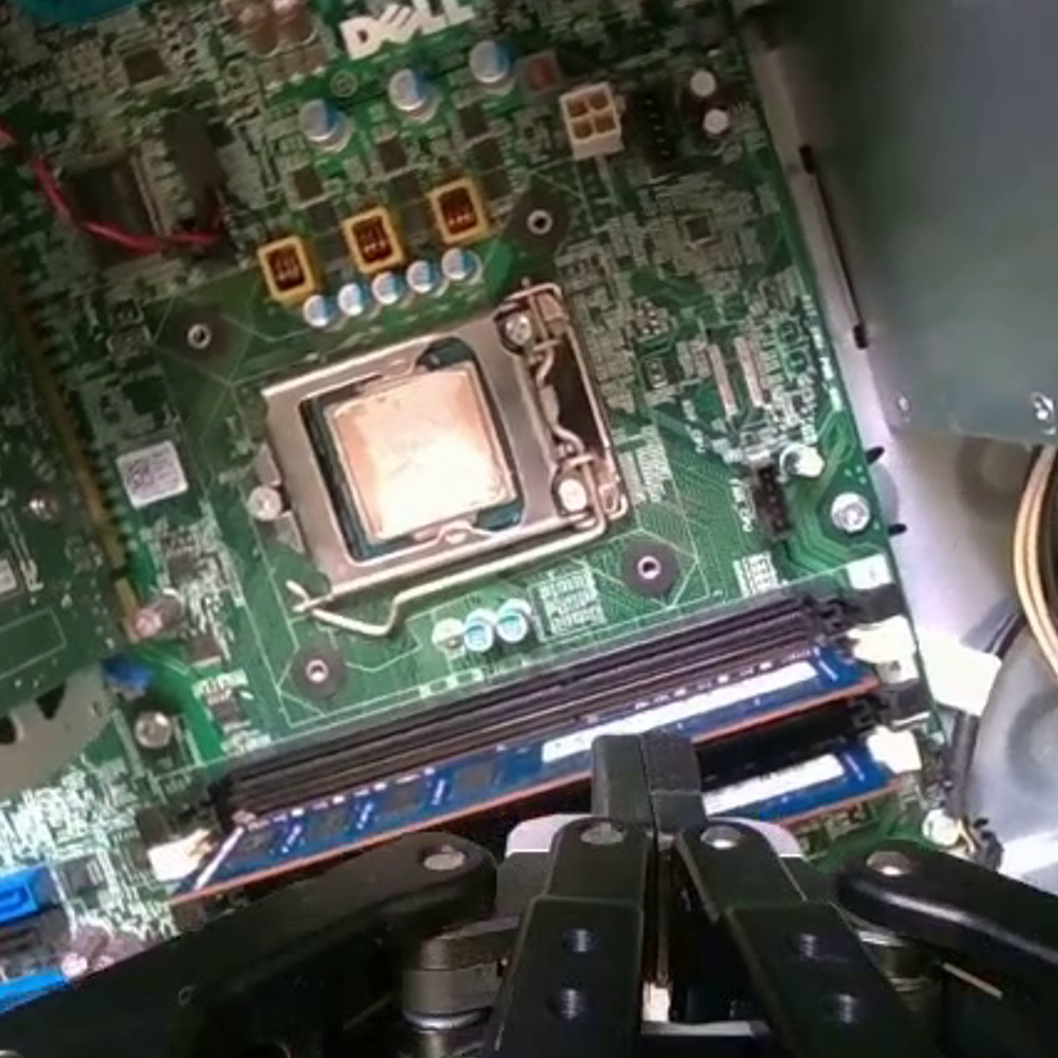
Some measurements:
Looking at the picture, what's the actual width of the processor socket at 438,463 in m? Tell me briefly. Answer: roughly 0.051 meters
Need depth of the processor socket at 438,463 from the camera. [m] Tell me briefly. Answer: About 0.202 meters.
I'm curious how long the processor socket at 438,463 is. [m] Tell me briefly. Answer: close to 0.072 meters
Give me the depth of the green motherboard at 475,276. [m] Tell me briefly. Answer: It's roughly 0.201 meters from the lens.
